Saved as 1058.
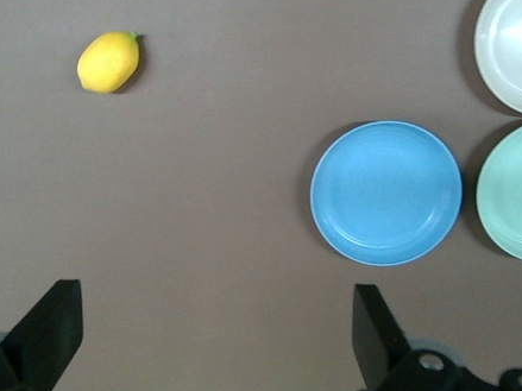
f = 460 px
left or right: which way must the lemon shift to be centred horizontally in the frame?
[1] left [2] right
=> 2
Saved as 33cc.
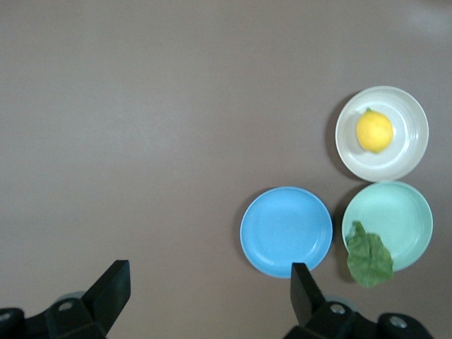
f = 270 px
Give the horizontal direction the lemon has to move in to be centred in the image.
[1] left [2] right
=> 1
